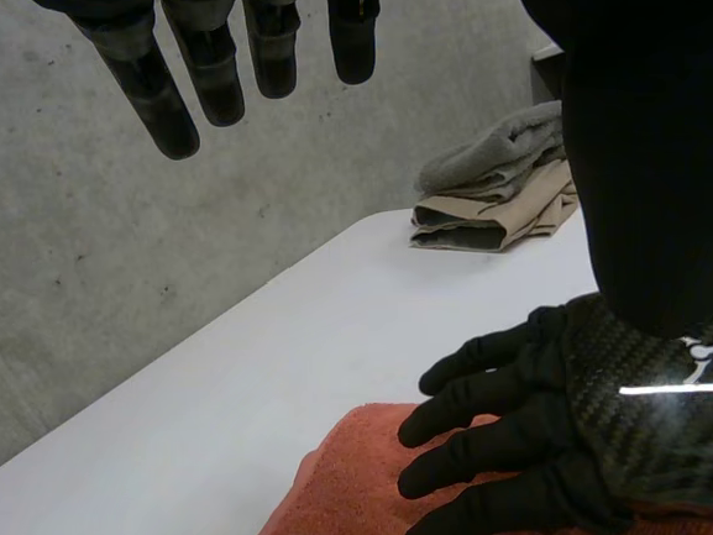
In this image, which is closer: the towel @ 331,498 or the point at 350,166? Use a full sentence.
The towel @ 331,498 and the point at 350,166 differ in depth, and the closer of them is the towel @ 331,498.
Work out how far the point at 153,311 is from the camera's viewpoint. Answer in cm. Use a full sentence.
In camera coordinates, the point at 153,311 has a depth of 68.2 centimetres.
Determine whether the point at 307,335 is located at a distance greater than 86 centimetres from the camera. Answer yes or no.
No
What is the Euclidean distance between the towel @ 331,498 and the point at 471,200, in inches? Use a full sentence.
The vector from the towel @ 331,498 to the point at 471,200 has a length of 17.8 inches.
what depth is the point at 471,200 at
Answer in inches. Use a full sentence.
From where the picture was taken, the point at 471,200 is about 24.7 inches away.
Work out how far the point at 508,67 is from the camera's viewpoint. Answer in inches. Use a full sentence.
The point at 508,67 appears at a camera distance of 57.8 inches.
